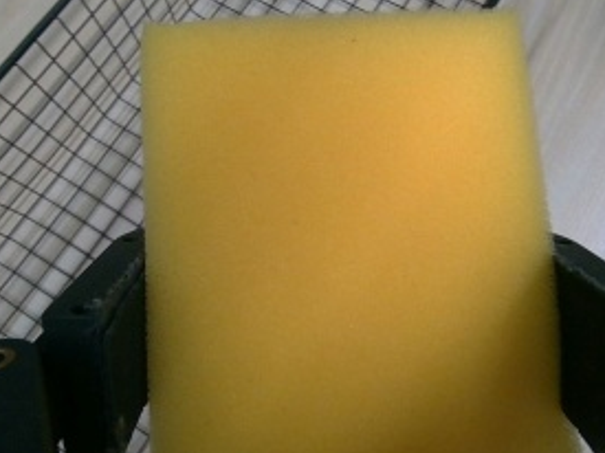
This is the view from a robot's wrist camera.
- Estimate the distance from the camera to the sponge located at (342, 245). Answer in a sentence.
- The range from the camera to the sponge located at (342, 245) is 78 mm.
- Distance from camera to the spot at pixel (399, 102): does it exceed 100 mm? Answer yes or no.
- no
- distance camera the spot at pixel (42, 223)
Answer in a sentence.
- Looking through the camera, the spot at pixel (42, 223) is about 244 mm away.
